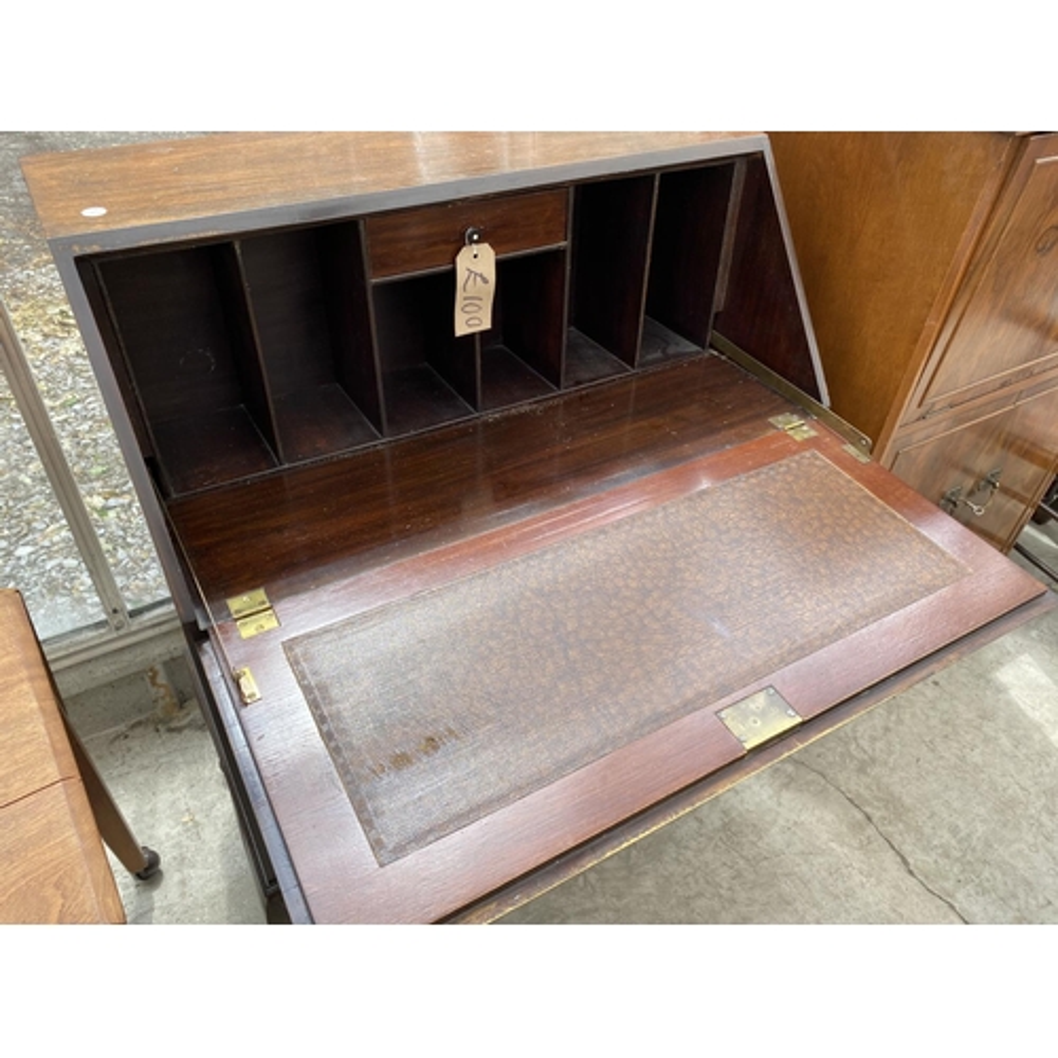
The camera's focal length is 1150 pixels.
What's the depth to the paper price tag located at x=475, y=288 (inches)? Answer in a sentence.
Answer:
The depth of the paper price tag located at x=475, y=288 is 44.9 inches.
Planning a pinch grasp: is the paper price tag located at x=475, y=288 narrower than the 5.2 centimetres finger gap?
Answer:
Yep
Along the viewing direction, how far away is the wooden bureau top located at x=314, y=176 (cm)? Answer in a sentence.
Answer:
From the viewpoint of this photo, the wooden bureau top located at x=314, y=176 is 105.6 centimetres away.
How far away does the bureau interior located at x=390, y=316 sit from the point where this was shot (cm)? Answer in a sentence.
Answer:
The bureau interior located at x=390, y=316 has a depth from the camera of 129.8 centimetres.
